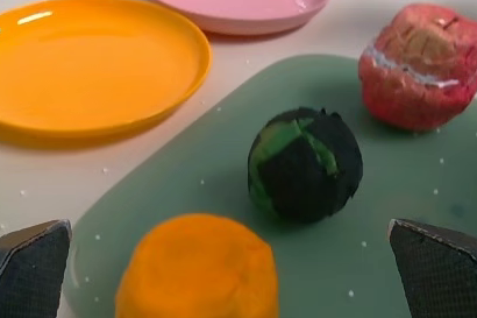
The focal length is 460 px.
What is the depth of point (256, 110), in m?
0.333
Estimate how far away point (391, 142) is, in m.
0.307
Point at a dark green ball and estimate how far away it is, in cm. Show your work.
Pixel: (305, 164)
Edge pixels: (305, 108), (305, 223)
Apparent span = 223 - 108 = 115 px
Actual span ≈ 5.8 cm
Distance = focal length · actual span / apparent span = 460 · 5.8 / 115 = 23.2 cm
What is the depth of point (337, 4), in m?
0.476
